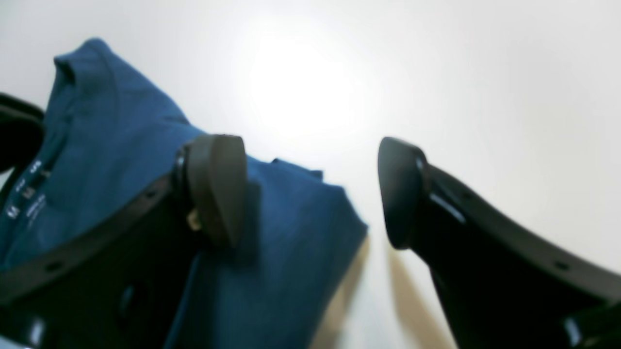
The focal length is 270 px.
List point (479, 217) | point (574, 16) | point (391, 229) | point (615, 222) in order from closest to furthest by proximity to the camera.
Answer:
point (479, 217), point (391, 229), point (615, 222), point (574, 16)

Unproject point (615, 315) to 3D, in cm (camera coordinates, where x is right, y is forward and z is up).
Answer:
(4.8, 4.1, -2.2)

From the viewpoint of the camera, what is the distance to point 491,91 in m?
0.175

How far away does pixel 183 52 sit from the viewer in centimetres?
19.6

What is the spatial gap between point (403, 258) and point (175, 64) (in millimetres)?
204

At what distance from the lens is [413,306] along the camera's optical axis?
0.481 ft

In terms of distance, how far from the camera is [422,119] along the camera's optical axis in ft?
0.568

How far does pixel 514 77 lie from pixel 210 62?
211 mm

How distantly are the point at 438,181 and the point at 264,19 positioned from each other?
18.6cm

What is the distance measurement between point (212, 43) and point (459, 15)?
0.182 meters

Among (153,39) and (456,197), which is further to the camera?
(153,39)

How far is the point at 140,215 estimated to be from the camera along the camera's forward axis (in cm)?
6.7

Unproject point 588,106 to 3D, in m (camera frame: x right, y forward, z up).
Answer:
(0.180, 0.169, 0.045)

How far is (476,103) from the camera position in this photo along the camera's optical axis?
0.174 meters

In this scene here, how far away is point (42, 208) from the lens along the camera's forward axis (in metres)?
0.158

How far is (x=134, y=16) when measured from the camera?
0.206 meters

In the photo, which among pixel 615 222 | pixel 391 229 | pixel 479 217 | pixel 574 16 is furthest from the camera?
pixel 574 16

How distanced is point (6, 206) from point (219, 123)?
0.137 m

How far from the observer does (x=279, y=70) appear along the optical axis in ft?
0.617

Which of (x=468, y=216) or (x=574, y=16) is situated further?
(x=574, y=16)

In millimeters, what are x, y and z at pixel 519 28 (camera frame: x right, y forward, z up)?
(148, 186, 104)

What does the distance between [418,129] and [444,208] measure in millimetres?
113

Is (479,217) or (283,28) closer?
(479,217)
